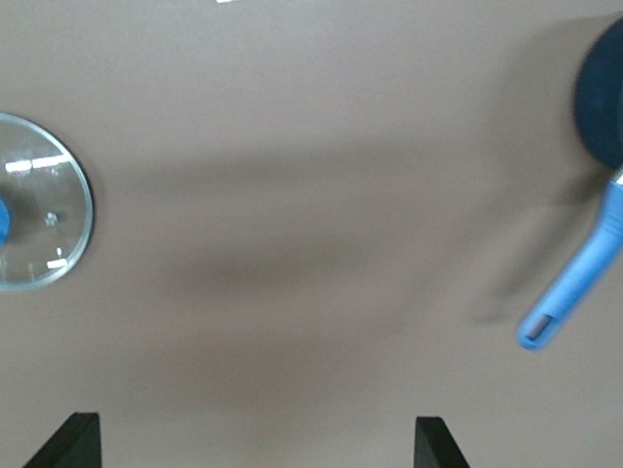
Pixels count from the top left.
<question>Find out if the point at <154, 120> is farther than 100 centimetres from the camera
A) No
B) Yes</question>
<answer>A</answer>
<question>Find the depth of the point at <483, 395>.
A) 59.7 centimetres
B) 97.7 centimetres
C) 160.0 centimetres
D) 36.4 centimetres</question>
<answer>A</answer>
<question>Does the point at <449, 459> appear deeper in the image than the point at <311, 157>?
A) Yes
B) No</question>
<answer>B</answer>
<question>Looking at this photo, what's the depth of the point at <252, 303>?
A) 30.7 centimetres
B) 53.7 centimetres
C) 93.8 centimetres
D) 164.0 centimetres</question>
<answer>B</answer>
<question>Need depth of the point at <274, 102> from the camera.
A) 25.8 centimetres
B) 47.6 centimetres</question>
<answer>B</answer>
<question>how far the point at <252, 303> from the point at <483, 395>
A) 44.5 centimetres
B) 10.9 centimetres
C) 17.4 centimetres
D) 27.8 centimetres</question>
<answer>D</answer>
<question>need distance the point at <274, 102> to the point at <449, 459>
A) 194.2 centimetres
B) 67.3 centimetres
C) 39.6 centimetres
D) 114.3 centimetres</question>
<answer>C</answer>
